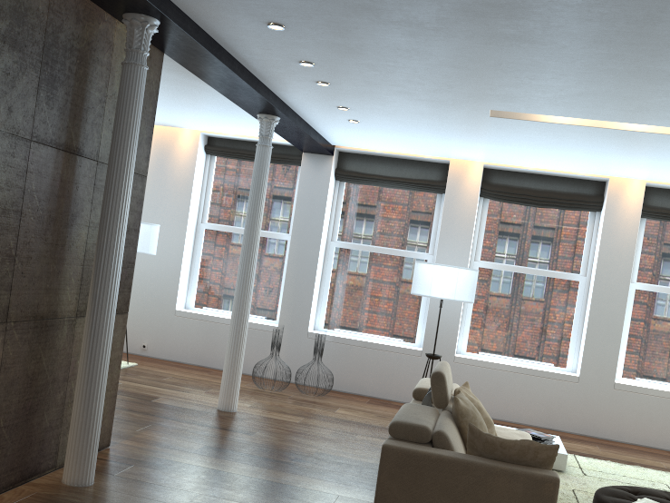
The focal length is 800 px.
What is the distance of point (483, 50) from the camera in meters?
5.00

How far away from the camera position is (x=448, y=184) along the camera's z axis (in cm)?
982

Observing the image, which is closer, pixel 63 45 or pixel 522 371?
pixel 63 45

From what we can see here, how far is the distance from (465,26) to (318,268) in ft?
19.1

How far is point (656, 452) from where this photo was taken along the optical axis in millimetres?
9027

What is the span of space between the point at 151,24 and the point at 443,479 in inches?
126

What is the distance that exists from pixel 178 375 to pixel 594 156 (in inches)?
204

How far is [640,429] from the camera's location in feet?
30.5

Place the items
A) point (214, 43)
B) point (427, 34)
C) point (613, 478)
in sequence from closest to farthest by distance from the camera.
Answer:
point (427, 34), point (214, 43), point (613, 478)

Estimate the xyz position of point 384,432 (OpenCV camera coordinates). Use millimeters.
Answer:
(489, 1778, 7865)

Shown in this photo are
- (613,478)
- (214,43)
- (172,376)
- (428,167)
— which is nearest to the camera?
(214,43)

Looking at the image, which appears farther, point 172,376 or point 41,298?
point 172,376

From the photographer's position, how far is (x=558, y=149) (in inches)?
316

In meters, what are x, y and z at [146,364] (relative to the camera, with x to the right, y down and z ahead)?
(-2.33, 1.40, 9.83)

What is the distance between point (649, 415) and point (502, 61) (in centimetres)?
572

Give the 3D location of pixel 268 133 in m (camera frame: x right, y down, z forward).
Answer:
(-0.64, -1.14, 7.79)

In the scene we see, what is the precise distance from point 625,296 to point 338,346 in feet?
11.2

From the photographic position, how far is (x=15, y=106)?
417 cm

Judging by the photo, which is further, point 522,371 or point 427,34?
point 522,371

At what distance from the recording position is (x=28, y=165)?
435cm

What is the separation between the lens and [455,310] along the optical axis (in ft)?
32.0

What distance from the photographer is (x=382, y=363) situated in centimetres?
988

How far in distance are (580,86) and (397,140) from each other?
3442 mm
